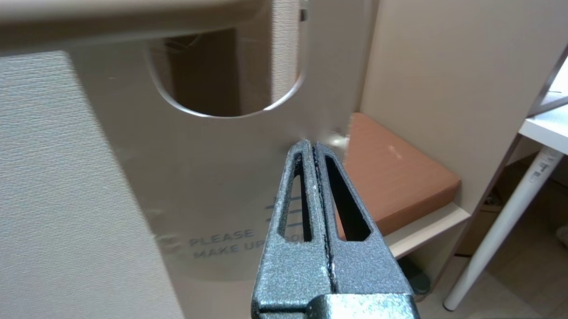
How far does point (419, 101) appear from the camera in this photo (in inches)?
34.24

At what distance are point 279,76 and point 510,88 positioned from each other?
2.298ft

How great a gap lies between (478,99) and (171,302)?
780mm

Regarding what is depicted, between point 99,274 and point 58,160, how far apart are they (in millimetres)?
87

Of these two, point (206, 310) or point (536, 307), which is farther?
point (536, 307)

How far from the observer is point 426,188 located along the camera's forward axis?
0.76m

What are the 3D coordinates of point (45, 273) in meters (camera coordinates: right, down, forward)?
(-0.138, 0.066, 0.172)

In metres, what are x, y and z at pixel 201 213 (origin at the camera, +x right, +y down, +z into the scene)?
(-0.036, 0.023, 0.131)

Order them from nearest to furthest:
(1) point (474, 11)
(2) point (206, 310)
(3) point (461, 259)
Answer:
(2) point (206, 310)
(1) point (474, 11)
(3) point (461, 259)

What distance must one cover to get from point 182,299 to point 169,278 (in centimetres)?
3.0

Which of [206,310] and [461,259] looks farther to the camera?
[461,259]

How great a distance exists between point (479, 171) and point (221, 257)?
815 millimetres

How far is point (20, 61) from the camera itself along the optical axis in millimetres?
122

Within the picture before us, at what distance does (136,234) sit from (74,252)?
34 mm

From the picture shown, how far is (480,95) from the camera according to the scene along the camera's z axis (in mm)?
717

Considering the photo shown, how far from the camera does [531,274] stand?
45.04 inches

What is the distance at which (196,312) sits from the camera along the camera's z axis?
26.2 centimetres

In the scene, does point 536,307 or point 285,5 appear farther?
point 536,307

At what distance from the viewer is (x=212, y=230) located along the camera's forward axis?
0.457 feet

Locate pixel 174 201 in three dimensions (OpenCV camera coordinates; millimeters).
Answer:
(-45, 17, 123)

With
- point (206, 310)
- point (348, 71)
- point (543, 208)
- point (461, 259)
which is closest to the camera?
point (348, 71)

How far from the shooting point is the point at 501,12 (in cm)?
63.2

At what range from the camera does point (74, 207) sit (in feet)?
0.53
